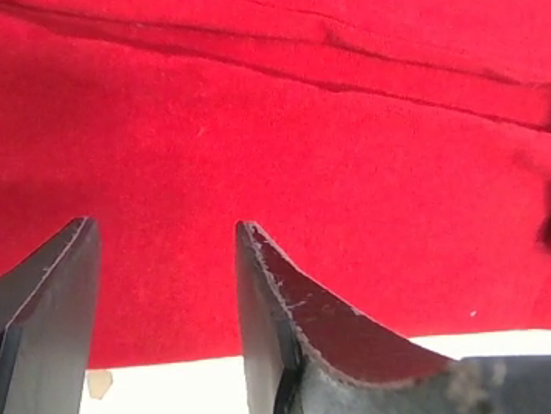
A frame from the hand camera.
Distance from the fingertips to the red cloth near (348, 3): 5.2 in.
